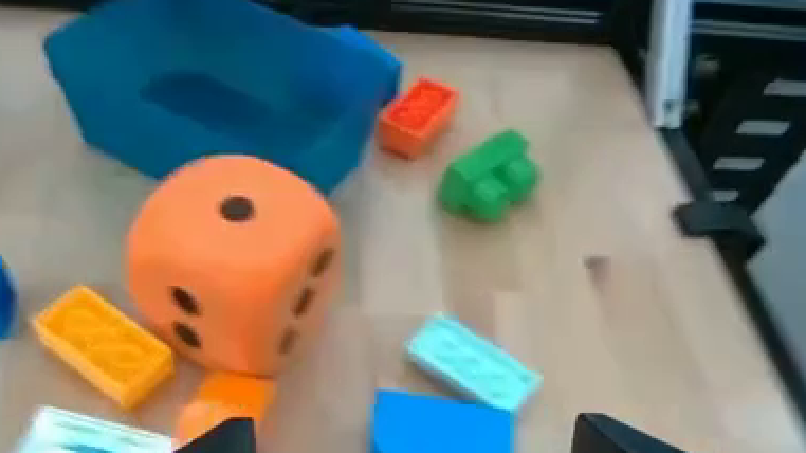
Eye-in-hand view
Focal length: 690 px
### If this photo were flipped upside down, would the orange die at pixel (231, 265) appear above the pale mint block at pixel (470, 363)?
no

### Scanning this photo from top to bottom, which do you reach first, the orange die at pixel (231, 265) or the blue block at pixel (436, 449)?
the orange die

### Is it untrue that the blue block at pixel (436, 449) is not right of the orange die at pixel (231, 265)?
yes

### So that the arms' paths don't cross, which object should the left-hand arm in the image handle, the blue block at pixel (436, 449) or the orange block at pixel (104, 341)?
the orange block

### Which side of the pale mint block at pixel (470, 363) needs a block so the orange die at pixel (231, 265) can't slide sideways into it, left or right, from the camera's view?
left

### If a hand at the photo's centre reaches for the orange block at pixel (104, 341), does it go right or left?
left

